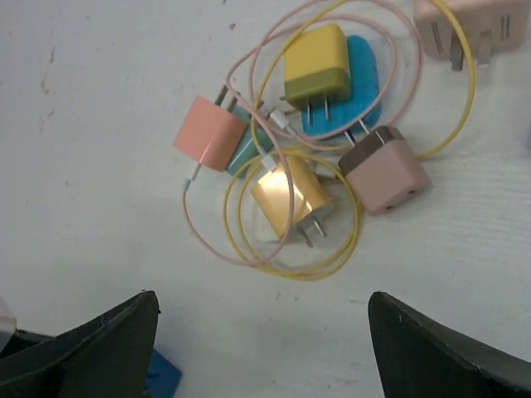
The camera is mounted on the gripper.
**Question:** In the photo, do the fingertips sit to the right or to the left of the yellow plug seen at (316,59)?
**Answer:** Left

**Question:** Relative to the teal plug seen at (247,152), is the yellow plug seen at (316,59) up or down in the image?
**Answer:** Up

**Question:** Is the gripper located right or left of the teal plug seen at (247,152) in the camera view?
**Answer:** Right

